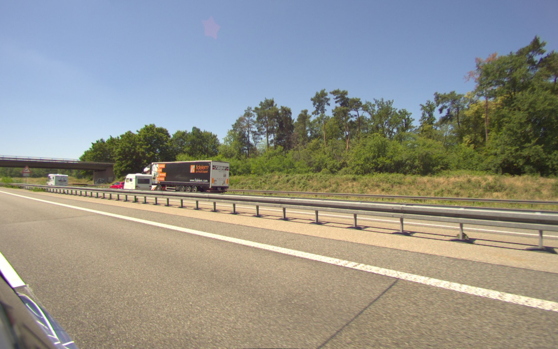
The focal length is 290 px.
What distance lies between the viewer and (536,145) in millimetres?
33415

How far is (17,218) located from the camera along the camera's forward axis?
10887 mm

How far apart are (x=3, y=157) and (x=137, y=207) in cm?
8301

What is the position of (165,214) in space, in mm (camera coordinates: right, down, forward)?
(-4398, 1600, 11706)

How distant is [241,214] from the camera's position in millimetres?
11564

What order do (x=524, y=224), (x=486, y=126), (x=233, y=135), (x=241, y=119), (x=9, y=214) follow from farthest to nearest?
1. (x=233, y=135)
2. (x=241, y=119)
3. (x=486, y=126)
4. (x=9, y=214)
5. (x=524, y=224)

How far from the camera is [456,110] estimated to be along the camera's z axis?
57892mm

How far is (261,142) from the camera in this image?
75.1 metres

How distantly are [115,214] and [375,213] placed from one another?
992 centimetres

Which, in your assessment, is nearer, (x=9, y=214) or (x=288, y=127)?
(x=9, y=214)

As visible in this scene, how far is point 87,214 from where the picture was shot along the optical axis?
11.8m

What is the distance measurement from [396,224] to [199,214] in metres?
7.41

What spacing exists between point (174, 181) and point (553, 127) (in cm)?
4825

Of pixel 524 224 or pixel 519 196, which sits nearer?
pixel 524 224

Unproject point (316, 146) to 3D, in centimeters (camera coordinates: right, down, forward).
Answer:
(836, -531, 5807)

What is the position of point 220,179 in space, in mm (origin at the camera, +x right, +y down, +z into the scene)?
(-5695, 635, 30665)

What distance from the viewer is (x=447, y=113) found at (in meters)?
56.1

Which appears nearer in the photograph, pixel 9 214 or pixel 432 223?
pixel 432 223

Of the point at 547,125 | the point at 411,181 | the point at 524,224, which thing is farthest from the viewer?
the point at 547,125

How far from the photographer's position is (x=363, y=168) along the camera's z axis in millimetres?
48100

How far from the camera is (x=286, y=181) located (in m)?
43.6

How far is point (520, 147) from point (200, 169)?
38.7 meters

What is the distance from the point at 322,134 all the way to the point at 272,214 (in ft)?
186
